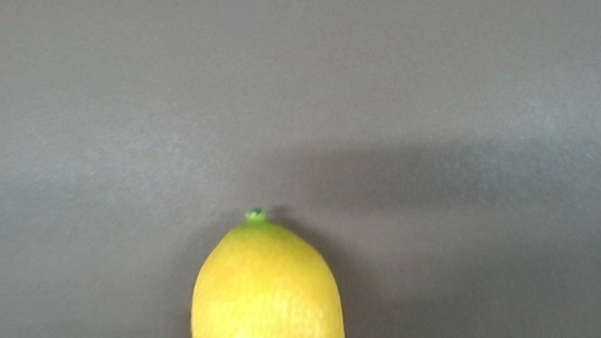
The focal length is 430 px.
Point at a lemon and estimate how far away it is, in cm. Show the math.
Pixel: (268, 315)
Edges: (191, 325), (342, 325)
Size in the image = 342 - 191 = 151 px
Actual size ≈ 5.9 cm
Distance from the camera = focal length * actual size / size in the image = 430 * 5.9 / 151 = 16.8 cm
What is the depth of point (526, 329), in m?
0.211
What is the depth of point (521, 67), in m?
0.196
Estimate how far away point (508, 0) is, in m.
0.193
